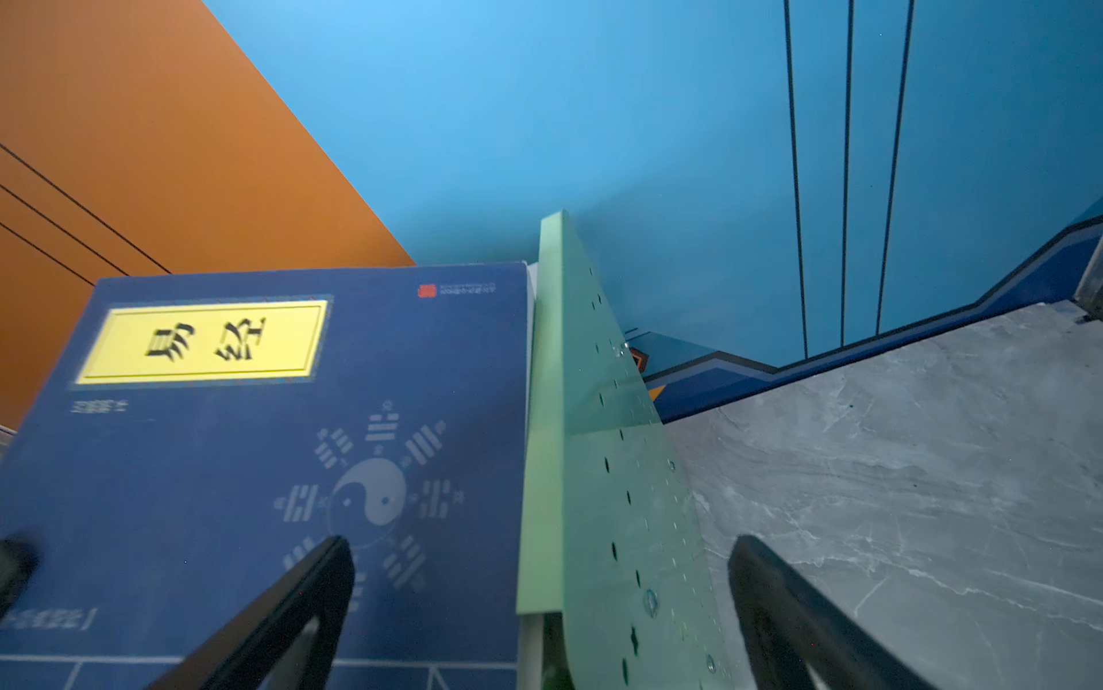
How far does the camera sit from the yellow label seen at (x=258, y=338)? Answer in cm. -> Approx. 15.7 cm
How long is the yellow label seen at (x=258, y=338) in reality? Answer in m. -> Approx. 0.096 m
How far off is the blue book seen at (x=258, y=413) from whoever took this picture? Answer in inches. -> Approx. 5.6 in
